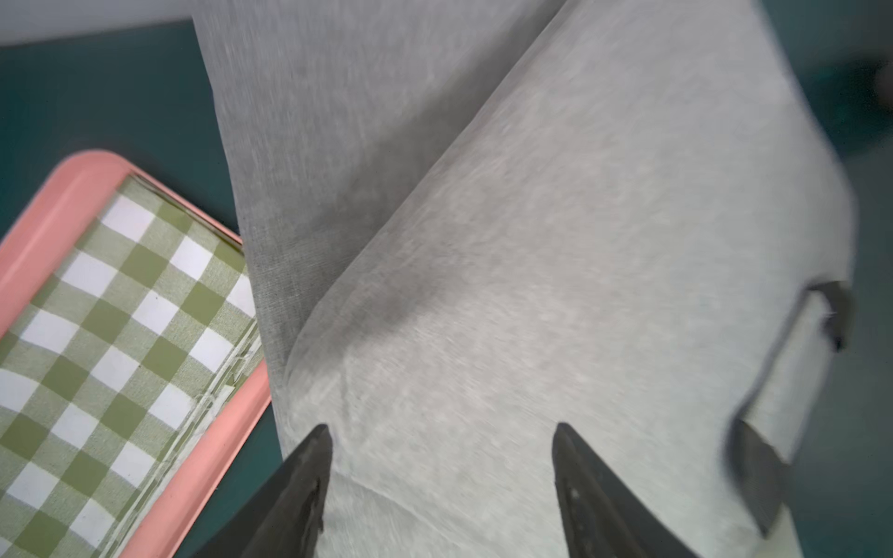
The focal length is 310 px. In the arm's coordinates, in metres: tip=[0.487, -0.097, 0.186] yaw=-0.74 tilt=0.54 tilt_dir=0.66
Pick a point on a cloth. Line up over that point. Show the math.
Cloth: at (131, 343)
Spot straight below the gripper: (433, 395)
Offset right in the picture ≈ -0.220 m
Offset up in the picture ≈ 0.010 m
Picture right, in the arm's axes = (cos(yaw), sin(yaw)) = (cos(-0.74), sin(-0.74)) = (0.738, -0.674)
Picture up, in the arm's axes = (-sin(yaw), cos(yaw)) = (0.674, 0.738)
Move = offset right × picture right + offset up × picture up = -0.220 × (0.738, -0.674) + 0.010 × (0.674, 0.738) = (-0.156, 0.156) m
Target = tip + move = (0.487, -0.097) + (-0.156, 0.156) = (0.331, 0.059) m
Distance to move = √((-0.156)² + 0.156²) = 0.221 m
Lined up before the move (within 0.02 m)? 0.221 ≥ 0.02, so no
